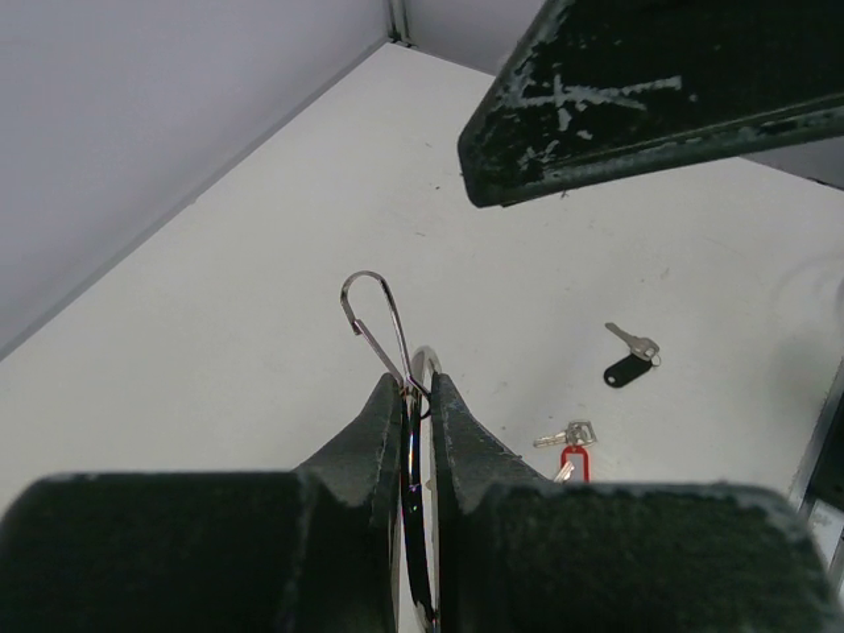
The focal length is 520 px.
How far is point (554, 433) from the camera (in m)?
0.451
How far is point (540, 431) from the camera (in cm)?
45.3
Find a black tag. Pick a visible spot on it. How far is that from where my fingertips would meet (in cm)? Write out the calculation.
Where the fingertips would meet: at (422, 384), depth ≈ 14.9 cm
Black tag: at (628, 368), depth ≈ 47.3 cm
Ahead = object depth − fingertip depth = 47.3 − 14.9 = 32.4 cm
Right of the fingertips ≈ 18.9 cm
Down from the fingertips ≈ 2.5 cm
Total distance = √(ahead² + right² + down²) = √(32.4² + 18.9² + 2.5²) = 37.6 cm
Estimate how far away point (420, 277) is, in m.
0.556
